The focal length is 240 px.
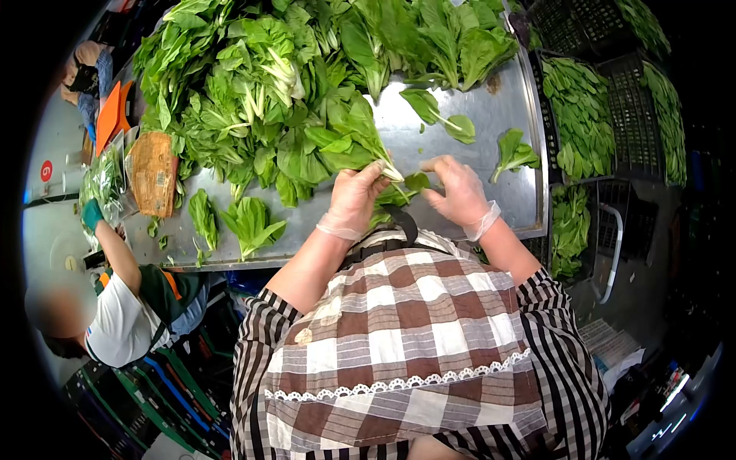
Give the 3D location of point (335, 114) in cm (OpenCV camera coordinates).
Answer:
(-6.8, -17.8, 31.6)

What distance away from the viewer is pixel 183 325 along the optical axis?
1.850 ft

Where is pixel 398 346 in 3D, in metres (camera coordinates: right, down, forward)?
(0.015, 0.099, 0.187)

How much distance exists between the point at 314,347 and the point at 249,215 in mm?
420

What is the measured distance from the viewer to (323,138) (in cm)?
34.3

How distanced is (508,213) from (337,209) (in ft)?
1.299

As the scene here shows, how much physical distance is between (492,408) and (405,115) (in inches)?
20.21

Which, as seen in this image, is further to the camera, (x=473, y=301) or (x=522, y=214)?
(x=522, y=214)

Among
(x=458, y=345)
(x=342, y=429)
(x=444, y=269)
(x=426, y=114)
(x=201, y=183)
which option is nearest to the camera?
(x=342, y=429)

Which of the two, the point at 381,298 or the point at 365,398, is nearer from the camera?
the point at 365,398

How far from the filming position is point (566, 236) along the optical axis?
73.2cm

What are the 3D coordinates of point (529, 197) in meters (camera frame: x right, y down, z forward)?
(0.357, -0.086, 0.482)

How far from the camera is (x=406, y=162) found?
49.2 cm

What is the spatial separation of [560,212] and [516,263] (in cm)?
64.2

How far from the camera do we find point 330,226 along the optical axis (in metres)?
0.337

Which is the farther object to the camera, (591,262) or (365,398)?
(591,262)

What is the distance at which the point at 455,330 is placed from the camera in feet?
0.629

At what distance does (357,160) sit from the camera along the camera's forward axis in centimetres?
35.0

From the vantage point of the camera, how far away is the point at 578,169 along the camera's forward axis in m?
0.529

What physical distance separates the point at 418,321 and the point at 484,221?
21.2 cm

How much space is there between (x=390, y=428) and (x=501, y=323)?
13.5 centimetres

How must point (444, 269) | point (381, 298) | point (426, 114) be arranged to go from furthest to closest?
point (426, 114) > point (444, 269) > point (381, 298)

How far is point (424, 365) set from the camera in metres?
0.175
